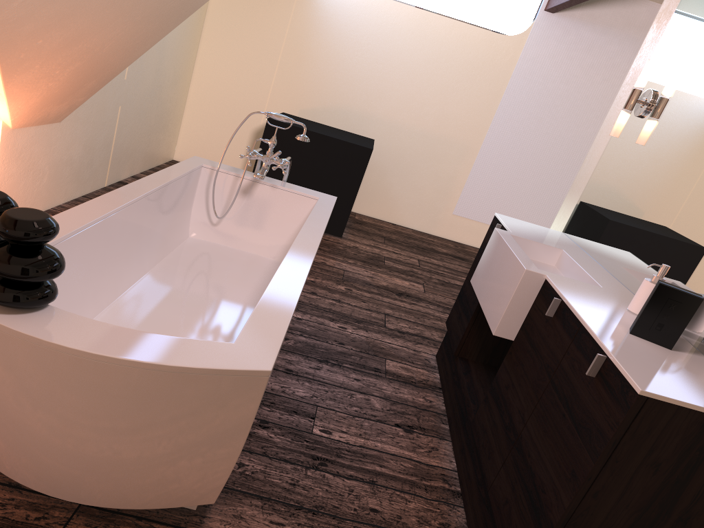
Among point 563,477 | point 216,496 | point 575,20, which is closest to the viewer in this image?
point 563,477

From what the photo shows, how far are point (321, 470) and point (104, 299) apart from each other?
0.99 meters

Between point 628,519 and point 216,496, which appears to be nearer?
point 628,519

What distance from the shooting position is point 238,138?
19.5ft

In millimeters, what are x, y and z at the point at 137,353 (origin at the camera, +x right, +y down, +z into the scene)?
(-447, 135, 1271)

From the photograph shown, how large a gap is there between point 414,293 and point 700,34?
2.34 meters

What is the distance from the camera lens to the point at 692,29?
2.49m

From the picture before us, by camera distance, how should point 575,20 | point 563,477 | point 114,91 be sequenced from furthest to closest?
1. point 575,20
2. point 114,91
3. point 563,477

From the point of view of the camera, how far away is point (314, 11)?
555cm

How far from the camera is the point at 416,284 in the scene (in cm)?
450

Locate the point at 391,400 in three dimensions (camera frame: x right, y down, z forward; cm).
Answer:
(18, 51, 279)

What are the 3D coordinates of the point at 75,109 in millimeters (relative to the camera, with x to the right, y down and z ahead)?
(-1687, -1092, 3722)

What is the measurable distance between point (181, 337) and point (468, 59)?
197 inches

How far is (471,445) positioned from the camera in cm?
236

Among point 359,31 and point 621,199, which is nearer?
point 621,199

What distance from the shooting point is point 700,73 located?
7.56ft

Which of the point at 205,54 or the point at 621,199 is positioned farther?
the point at 205,54

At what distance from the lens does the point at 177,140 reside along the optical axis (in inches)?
235

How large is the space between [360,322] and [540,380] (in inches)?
68.5

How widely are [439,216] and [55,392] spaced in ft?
16.9

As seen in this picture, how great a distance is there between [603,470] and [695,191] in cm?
113

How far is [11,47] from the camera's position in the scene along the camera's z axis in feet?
7.37

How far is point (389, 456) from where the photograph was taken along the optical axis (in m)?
2.38
